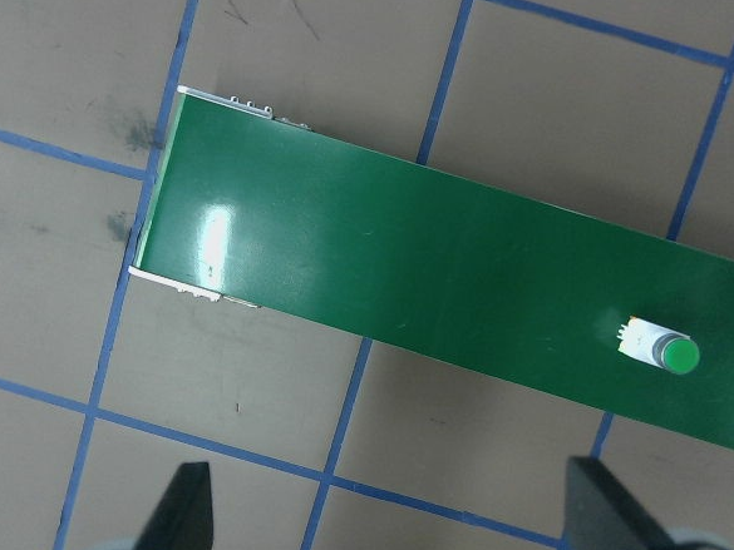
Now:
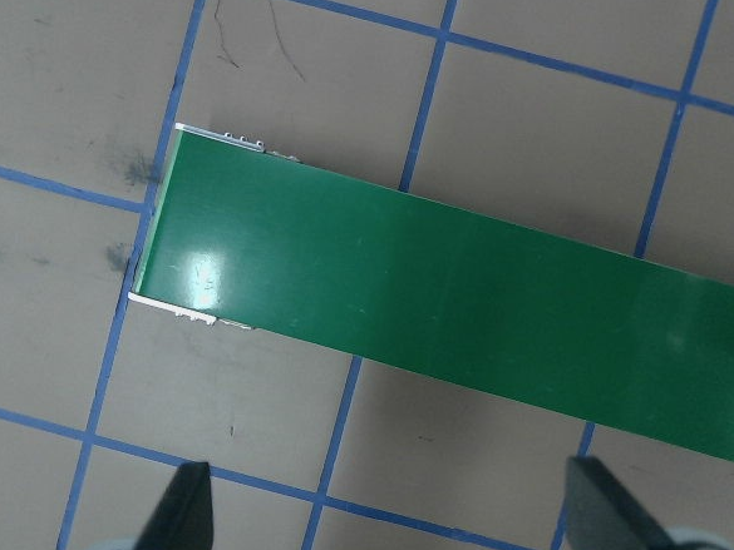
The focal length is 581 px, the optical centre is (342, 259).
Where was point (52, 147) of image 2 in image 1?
[49, 108]
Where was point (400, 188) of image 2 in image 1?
[417, 159]
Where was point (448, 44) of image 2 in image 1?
[476, 0]
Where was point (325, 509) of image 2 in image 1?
[332, 489]
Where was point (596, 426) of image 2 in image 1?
[614, 416]
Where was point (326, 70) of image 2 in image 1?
[342, 28]
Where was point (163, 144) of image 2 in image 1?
[166, 107]
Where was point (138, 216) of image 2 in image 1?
[140, 183]
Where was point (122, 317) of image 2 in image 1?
[124, 289]
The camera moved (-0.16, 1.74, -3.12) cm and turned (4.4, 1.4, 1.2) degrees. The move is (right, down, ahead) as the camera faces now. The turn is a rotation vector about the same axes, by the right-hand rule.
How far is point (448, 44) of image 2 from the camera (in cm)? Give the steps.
Match in image 1: (476, 0)
Lens distortion: small
Corrected for the turn = (476, 0) rotated by (-4.4, -1.4, -1.2) degrees = (453, 50)
Disparity in y = 50 − 44 = 6 px, too small to triangulate
Estimated depth ≈ 57.1 cm
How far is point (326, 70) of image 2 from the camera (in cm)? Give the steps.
Match in image 1: (342, 28)
Lens distortion: small
Corrected for the turn = (342, 28) rotated by (-4.4, -1.4, -1.2) degrees = (324, 78)
Disparity in y = 78 − 70 = 8 px, too small to triangulate
Estimated depth ≈ 57.3 cm
